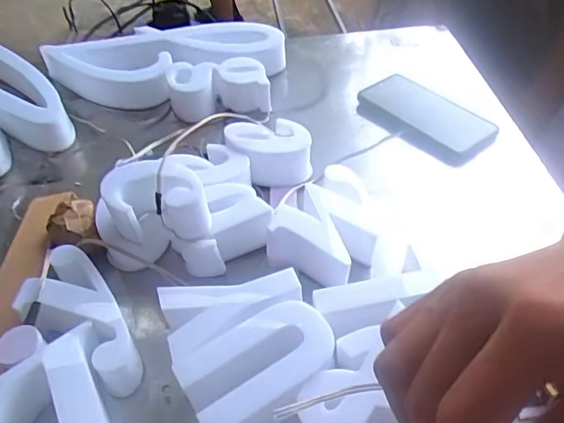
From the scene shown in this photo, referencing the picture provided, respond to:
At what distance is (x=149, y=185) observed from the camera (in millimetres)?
436

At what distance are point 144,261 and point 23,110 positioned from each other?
12.13 inches

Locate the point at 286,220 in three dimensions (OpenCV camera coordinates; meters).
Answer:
(0.004, 0.008, 0.436)

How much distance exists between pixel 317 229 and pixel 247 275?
86 millimetres

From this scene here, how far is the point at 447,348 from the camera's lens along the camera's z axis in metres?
0.176

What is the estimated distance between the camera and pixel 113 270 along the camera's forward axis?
0.467 m

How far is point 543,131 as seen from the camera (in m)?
1.199

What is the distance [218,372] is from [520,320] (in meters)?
0.244

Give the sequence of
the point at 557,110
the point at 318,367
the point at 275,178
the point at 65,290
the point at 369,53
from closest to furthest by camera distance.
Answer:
1. the point at 318,367
2. the point at 65,290
3. the point at 275,178
4. the point at 369,53
5. the point at 557,110

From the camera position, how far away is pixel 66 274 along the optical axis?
1.435ft

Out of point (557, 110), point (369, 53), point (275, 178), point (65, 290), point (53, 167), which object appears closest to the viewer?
point (65, 290)

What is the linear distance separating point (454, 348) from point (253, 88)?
0.498m

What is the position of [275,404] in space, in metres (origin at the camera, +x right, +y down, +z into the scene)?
(-0.004, 0.128, 0.334)

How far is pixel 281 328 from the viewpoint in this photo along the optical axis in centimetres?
36.6

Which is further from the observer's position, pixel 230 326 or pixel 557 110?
pixel 557 110

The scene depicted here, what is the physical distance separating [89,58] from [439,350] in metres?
0.671

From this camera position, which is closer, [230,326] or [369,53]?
[230,326]

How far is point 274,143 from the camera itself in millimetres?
520

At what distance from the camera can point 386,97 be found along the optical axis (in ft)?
2.053

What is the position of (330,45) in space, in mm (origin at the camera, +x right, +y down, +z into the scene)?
(70, -238, 720)

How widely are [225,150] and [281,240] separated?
0.461 feet

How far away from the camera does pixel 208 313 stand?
0.381 metres

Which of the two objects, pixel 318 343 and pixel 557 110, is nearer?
pixel 318 343
